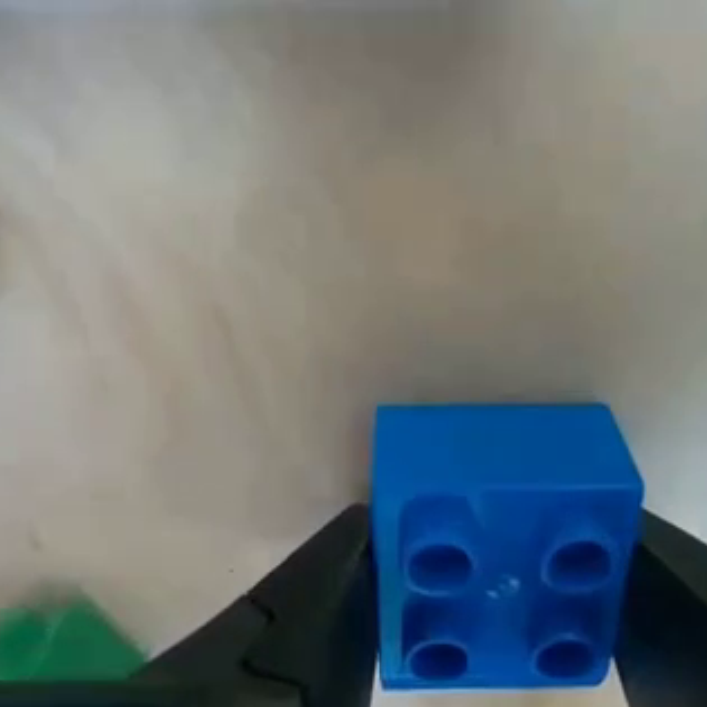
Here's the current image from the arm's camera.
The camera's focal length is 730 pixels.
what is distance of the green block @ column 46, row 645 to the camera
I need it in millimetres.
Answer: About 113mm.
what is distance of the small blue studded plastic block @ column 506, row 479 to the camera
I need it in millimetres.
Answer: About 85mm.
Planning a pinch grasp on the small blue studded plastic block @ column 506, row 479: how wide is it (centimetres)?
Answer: About 3.1cm.
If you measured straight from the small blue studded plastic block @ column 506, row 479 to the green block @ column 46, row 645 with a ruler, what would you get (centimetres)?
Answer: About 7.9cm.
